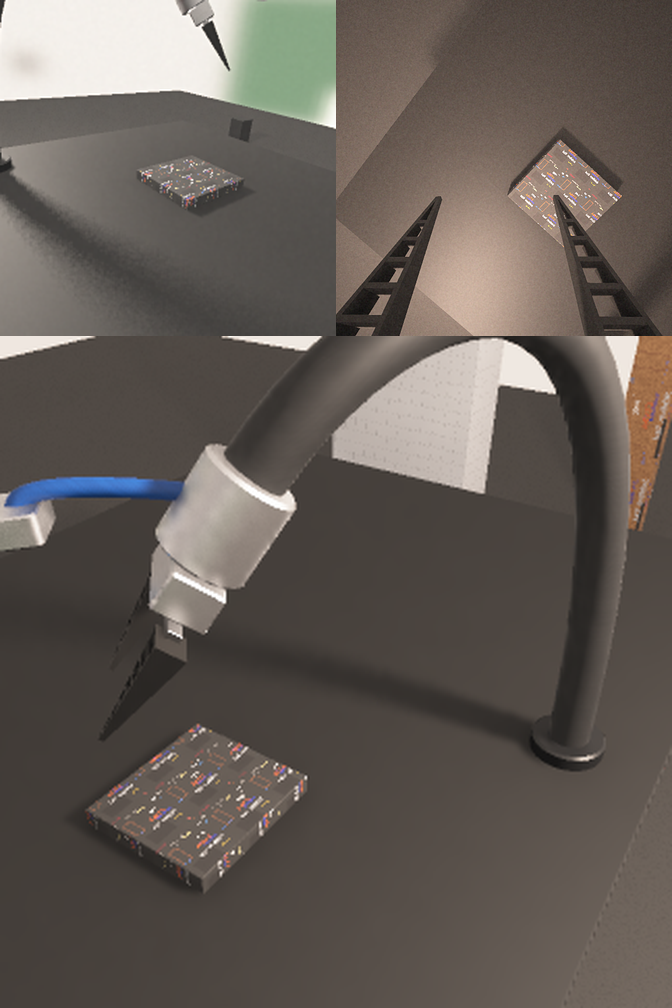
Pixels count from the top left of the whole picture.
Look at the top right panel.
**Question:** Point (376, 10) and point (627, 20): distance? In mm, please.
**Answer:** Looks like 1486 mm.

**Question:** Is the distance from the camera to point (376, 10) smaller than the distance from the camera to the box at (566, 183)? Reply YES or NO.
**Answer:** NO

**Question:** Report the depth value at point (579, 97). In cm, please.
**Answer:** Approximately 36.5 cm.

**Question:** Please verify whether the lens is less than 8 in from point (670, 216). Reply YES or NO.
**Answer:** NO

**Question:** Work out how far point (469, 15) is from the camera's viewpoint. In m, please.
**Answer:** It's 1.047 m away.

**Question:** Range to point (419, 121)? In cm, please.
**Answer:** About 39.1 cm from the camera.

